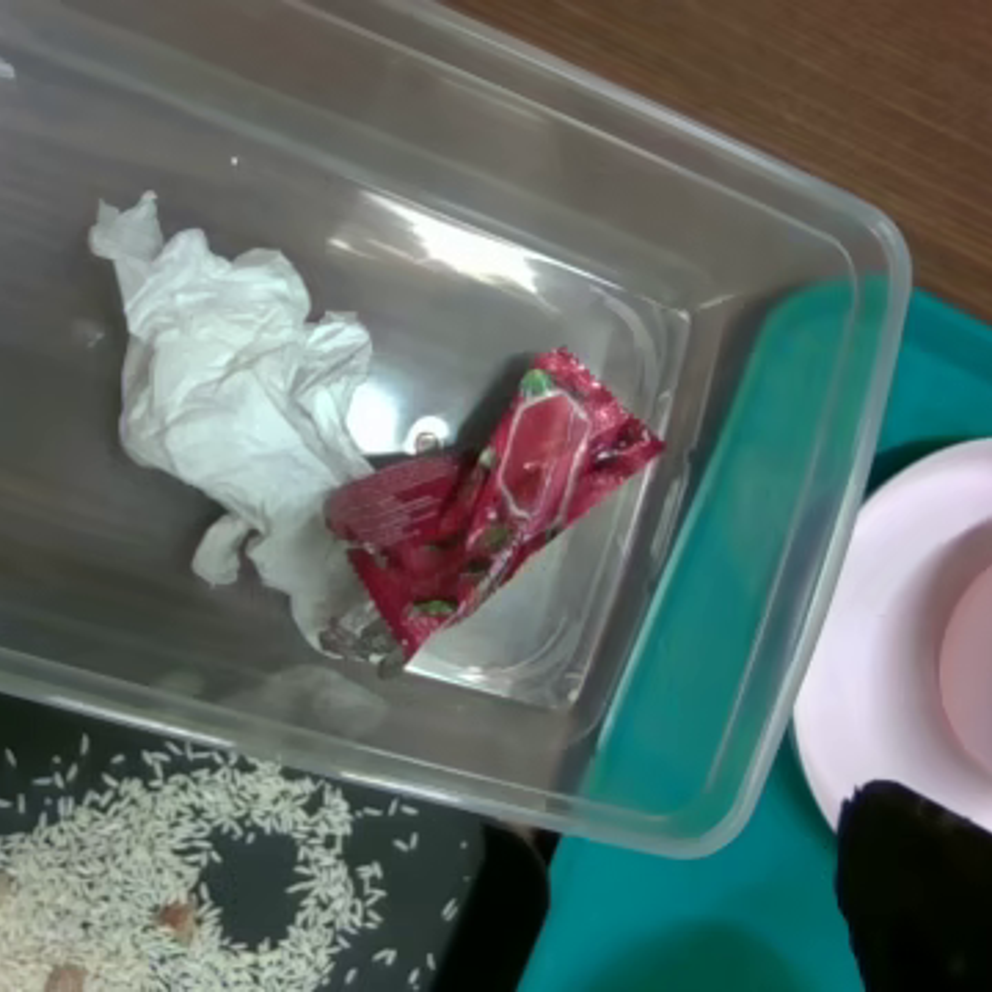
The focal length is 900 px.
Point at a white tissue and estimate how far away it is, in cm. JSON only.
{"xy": [238, 381], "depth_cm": 26.3}
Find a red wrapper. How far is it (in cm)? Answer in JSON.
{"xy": [447, 519], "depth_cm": 29.3}
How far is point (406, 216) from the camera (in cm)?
32.4
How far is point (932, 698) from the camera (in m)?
0.365
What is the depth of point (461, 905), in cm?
33.4
